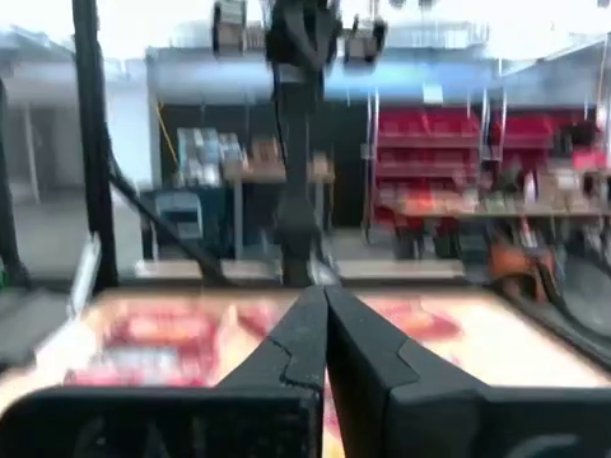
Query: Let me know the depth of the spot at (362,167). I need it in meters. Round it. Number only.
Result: 4.59
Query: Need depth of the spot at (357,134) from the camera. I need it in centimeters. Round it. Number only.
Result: 455
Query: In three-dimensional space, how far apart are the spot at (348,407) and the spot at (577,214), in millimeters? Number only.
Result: 3598
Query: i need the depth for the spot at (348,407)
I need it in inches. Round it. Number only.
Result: 3
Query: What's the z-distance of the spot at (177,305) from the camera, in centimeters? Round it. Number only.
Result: 70
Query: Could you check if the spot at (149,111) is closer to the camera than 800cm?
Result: Yes
